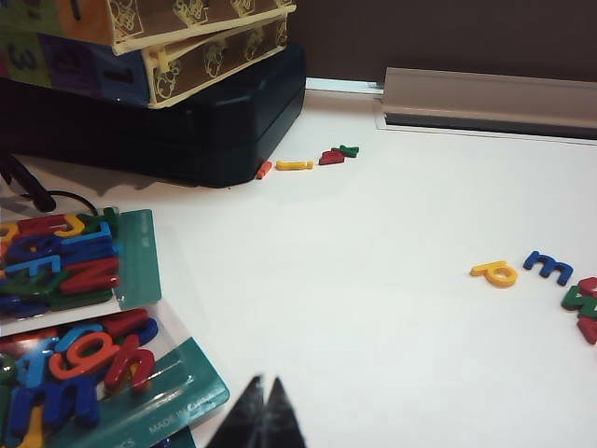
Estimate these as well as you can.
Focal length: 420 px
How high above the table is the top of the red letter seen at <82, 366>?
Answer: 26mm.
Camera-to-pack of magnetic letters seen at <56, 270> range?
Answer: 258mm.
